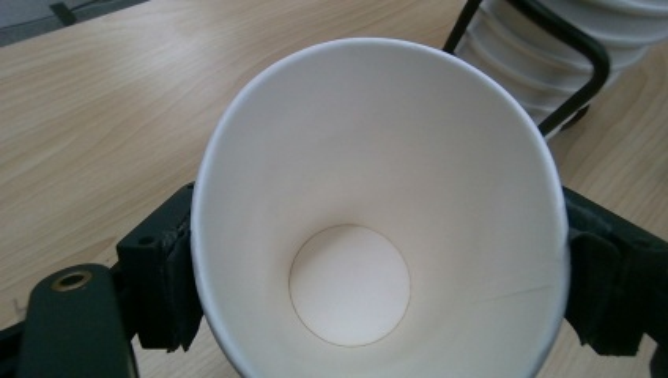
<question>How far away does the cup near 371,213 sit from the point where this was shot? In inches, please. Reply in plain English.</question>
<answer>The depth of the cup near 371,213 is 6 in.</answer>
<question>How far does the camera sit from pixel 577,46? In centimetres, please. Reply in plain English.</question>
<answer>From the lens, pixel 577,46 is about 13 cm away.</answer>
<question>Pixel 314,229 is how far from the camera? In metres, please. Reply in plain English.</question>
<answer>The distance between the lens and pixel 314,229 is 0.15 m.</answer>
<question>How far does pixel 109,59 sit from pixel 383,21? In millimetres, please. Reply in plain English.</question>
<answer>Straight-line distance, pixel 383,21 to pixel 109,59: 244 mm.</answer>
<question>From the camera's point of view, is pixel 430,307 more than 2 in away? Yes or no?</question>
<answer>Yes</answer>
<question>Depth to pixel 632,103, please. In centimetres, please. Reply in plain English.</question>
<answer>The z-distance from the camera to pixel 632,103 is 32 cm.</answer>
